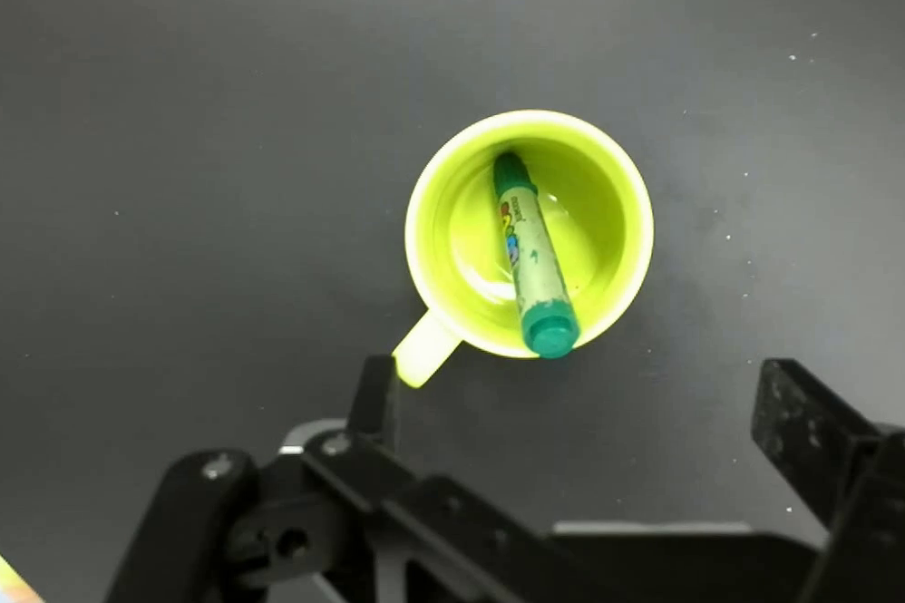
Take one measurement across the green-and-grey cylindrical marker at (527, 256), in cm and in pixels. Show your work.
True size ≈ 1.7 cm
Endpoints: (508, 260), (553, 251)
Apparent size = √((553 - 508)² + (260 - 251)²) = 46 px
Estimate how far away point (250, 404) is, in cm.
35.1
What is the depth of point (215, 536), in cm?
9.3
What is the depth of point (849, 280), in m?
0.315
